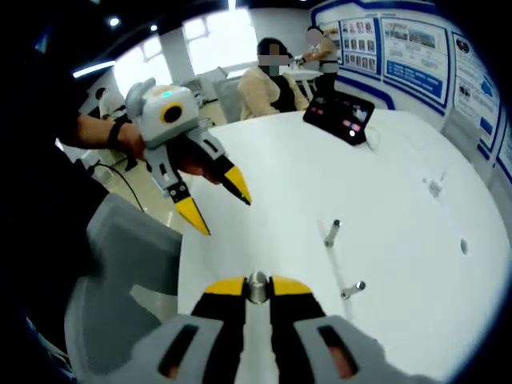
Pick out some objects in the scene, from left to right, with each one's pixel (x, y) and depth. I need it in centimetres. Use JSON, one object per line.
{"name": "gray chair", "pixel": [227, 94], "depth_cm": 91.1}
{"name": "black tablet", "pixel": [345, 116], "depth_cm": 41.1}

